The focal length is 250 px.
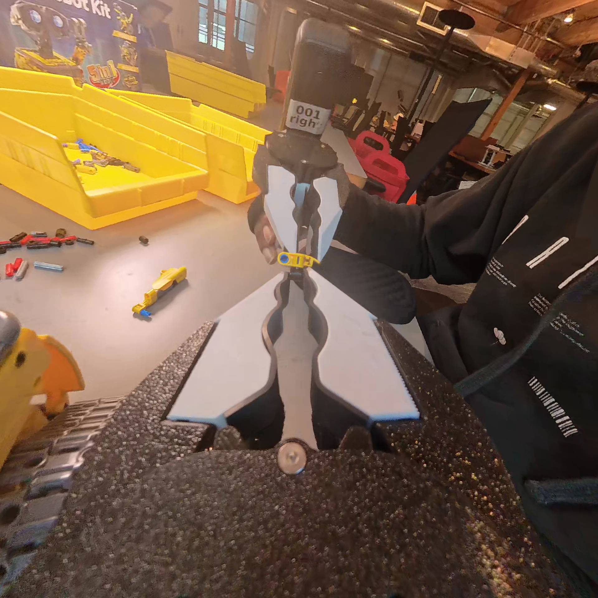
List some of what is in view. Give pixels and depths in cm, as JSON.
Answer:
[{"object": "yellow bins", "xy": [129, 194], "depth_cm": 30.6}, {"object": "grey axle", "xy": [48, 266], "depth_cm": 24.5}, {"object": "yellow sub-assembly", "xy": [160, 291], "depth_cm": 25.3}]

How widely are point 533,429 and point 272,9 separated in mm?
6482

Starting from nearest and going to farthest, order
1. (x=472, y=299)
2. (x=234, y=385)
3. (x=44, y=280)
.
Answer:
(x=234, y=385)
(x=44, y=280)
(x=472, y=299)

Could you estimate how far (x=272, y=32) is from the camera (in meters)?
4.339

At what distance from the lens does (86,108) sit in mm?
439

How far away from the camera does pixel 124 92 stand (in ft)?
1.493

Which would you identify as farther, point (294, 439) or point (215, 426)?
point (294, 439)

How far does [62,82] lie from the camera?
42.0 centimetres

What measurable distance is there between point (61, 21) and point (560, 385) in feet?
2.659

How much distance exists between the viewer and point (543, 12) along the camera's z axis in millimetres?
3737

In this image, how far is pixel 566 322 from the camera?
0.195 metres

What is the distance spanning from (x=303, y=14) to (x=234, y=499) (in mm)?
6568

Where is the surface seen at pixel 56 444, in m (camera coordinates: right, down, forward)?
(-0.092, 0.055, 0.095)

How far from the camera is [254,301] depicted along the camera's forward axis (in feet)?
0.350

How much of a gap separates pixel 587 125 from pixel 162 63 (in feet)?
3.465

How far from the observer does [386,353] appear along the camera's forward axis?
0.082 metres

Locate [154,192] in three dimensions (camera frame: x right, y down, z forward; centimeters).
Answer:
(-19.5, -14.3, 33.8)

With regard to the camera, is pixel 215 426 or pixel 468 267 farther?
pixel 468 267
